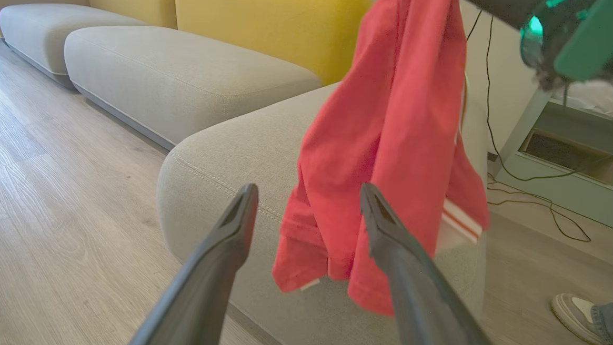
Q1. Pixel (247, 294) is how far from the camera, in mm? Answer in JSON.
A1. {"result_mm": 419}

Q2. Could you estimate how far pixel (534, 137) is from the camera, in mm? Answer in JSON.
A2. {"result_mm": 1093}

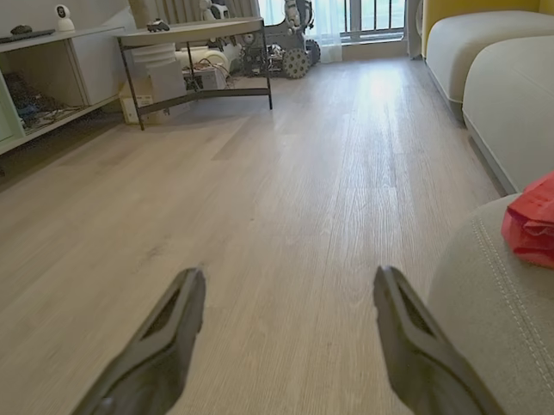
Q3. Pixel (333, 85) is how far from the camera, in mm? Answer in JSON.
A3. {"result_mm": 2832}

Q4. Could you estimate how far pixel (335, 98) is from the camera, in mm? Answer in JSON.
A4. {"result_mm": 2507}

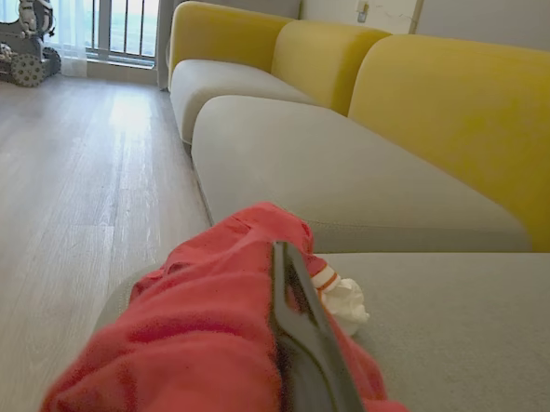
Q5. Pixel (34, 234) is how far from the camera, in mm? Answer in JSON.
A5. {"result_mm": 1246}

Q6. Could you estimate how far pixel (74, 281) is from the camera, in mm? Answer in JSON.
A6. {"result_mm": 1087}

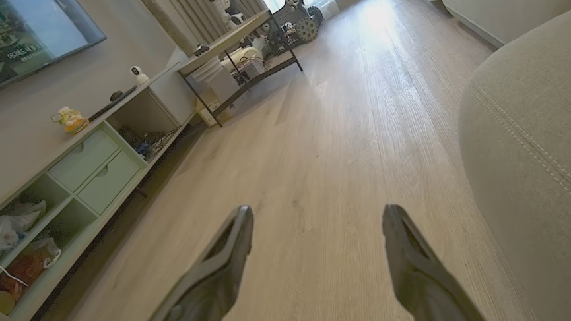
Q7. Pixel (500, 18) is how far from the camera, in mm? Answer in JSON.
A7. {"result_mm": 830}

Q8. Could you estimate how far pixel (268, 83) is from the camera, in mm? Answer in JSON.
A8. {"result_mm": 2721}

